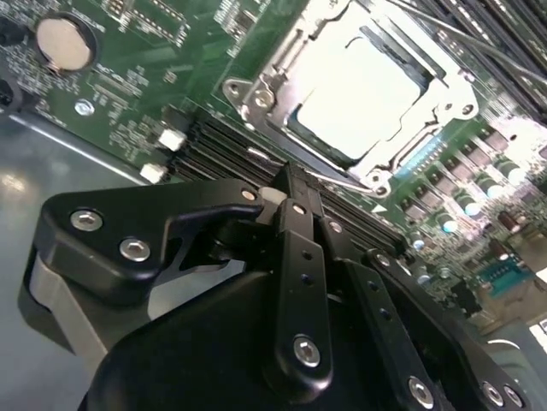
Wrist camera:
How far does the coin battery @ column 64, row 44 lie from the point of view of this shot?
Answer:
5.3 in.
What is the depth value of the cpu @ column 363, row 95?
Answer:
5.8 in.
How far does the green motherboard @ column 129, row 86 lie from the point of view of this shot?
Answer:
6.0 in.
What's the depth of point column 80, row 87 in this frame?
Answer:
6.0 in.
